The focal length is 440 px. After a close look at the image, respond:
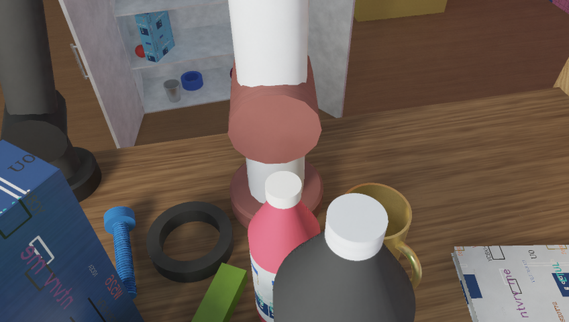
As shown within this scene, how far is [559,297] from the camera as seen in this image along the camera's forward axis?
0.50 m

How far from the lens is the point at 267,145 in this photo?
0.47 m

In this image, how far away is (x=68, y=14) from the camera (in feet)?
4.69

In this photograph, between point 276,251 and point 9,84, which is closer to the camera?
point 276,251

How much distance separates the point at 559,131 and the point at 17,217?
758 millimetres

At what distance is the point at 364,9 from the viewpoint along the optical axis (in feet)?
9.02

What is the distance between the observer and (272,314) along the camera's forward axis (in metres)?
0.46

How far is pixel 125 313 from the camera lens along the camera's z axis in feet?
1.42

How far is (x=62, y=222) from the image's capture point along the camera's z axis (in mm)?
317

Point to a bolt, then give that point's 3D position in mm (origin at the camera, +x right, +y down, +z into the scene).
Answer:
(121, 231), at (-205, 88, 554)

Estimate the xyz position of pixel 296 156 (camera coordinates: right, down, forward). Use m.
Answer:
(0.014, -0.005, 0.485)

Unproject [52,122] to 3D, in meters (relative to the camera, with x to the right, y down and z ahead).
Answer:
(-0.279, -0.046, 0.531)

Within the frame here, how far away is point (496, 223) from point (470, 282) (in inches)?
4.62

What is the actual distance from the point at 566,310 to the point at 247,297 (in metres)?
0.36

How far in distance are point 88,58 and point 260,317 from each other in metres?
1.38

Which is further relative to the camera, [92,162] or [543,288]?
[92,162]

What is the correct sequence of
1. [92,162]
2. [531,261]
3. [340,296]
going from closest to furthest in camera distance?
[340,296] → [531,261] → [92,162]

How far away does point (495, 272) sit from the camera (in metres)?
0.52
